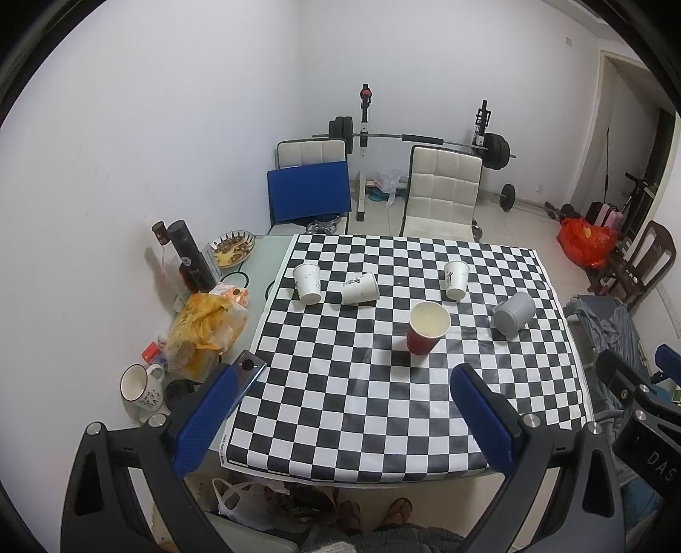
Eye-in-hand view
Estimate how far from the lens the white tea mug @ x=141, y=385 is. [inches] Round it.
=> 18 in
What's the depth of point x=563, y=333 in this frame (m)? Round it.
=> 0.58 m
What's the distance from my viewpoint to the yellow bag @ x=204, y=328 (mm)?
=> 449 mm
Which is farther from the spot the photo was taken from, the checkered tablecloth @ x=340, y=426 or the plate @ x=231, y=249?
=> the plate
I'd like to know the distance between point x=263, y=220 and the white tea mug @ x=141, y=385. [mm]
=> 1063 mm
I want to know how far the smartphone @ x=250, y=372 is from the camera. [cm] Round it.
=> 56 cm
